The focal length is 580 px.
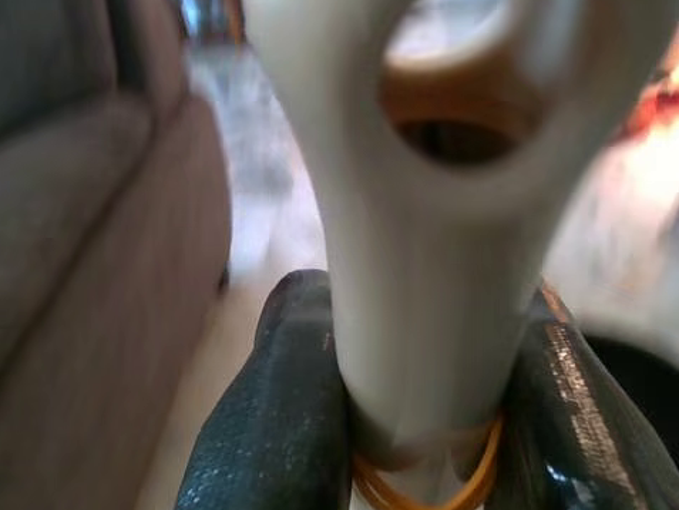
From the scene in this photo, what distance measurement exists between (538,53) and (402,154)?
20 millimetres

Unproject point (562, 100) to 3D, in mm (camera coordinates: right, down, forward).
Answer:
(26, -18, 67)

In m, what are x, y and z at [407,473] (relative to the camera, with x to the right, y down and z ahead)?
(0.008, 0.027, 0.071)

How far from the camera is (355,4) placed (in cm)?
5.9

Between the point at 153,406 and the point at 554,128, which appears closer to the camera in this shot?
the point at 554,128

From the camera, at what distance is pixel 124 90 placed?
92.8 centimetres

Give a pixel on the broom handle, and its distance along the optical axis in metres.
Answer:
(453, 203), 0.067 metres

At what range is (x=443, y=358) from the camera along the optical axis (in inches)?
2.43

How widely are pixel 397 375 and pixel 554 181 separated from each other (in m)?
0.030

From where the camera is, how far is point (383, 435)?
2.63 inches

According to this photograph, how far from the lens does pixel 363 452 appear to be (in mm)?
70

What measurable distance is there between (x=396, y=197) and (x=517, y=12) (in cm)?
2.6

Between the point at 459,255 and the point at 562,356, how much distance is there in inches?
0.66

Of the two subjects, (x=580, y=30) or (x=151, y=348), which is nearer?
(x=580, y=30)

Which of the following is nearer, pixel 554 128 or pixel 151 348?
pixel 554 128

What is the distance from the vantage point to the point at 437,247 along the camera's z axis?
68mm

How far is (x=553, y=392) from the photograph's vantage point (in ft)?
0.200

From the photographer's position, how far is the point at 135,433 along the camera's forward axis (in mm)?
818
